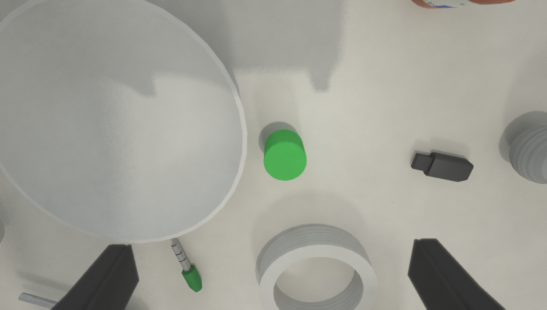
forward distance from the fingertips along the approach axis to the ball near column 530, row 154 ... 11 cm
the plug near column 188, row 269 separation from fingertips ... 19 cm
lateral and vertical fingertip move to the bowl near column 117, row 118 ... left: 11 cm and up: 1 cm
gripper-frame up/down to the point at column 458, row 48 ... up: 6 cm
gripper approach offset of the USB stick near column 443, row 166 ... 13 cm
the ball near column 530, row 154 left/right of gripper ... right
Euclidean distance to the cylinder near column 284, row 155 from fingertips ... 11 cm
